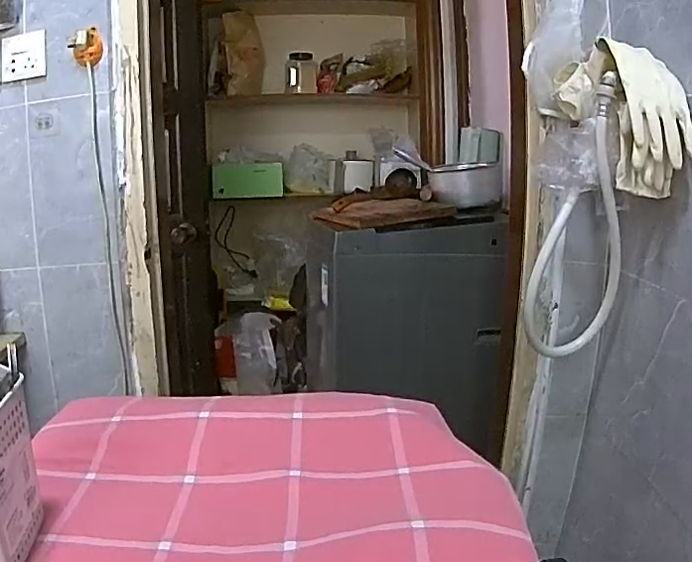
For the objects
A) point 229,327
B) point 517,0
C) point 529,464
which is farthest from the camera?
point 229,327

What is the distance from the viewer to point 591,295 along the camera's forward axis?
3.466ft

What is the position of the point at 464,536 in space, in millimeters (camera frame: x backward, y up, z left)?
(-440, -193, -97)

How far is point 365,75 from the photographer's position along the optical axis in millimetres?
2253

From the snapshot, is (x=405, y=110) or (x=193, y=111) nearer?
(x=193, y=111)

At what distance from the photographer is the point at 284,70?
224.1 cm

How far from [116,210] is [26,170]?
0.183 metres

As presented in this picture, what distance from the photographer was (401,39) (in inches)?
90.40

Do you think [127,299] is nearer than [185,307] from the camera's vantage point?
Yes

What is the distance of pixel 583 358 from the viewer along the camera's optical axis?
1.081 meters

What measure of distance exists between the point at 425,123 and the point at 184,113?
34.92 inches

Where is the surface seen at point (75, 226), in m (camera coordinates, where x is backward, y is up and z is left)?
(-0.982, 0.105, 0.458)

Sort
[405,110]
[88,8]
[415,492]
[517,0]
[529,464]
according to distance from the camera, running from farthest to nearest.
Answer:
1. [405,110]
2. [529,464]
3. [517,0]
4. [88,8]
5. [415,492]

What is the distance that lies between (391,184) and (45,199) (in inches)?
39.33

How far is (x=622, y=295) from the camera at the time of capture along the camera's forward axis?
0.993 m

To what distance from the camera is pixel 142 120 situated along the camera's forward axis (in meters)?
0.981

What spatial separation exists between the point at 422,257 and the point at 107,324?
2.405 feet

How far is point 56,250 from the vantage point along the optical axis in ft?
3.234

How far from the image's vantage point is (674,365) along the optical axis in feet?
2.698

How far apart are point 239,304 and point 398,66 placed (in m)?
1.100

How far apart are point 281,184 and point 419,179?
59.8 centimetres

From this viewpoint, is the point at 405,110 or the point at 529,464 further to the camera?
the point at 405,110

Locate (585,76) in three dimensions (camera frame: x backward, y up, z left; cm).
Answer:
(-89.6, 33.7, -38.8)
